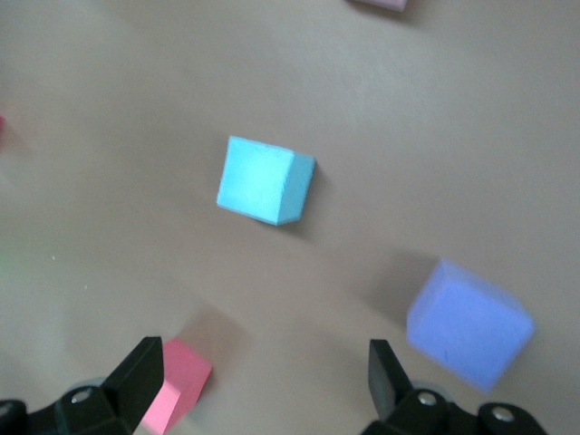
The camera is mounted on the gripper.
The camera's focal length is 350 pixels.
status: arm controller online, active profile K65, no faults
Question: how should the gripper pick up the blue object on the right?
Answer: line the fingers up with two opposite flat sides and close them gently.

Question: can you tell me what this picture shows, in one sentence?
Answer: a few colourful blocks are scattered on a plain greyish surface, with two black gripper fingers poking in from the bottom.

Question: Find the depth of the spot at (104, 265). Answer in a sentence.
Answer: I'd say 44.0 cm.

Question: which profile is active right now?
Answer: the active profile is K65.

Question: Who's closer to the camera, the spot at (234, 323) or the spot at (413, 411)? Answer in a sentence.
Answer: The spot at (413, 411) is the nearer one.

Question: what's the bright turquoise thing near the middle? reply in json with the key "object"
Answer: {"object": "cube"}

Question: I wonder if the spot at (265, 170) is further away from the camera than the spot at (339, 381). (yes/no)
Answer: No.

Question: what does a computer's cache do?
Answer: it keeps recently or often used data close at hand so it can be fetched faster.

Question: Work out how far the purple cube seen at (468, 323) is from the camera's viewpoint. Tell me briefly.
Answer: Close to 24.0 cm.

